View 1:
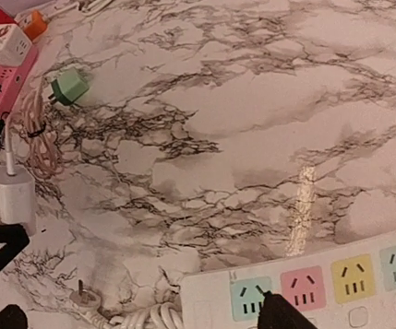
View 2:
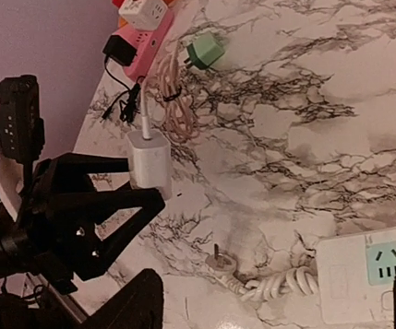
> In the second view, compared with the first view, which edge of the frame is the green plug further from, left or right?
Left.
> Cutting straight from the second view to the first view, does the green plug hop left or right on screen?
Left.
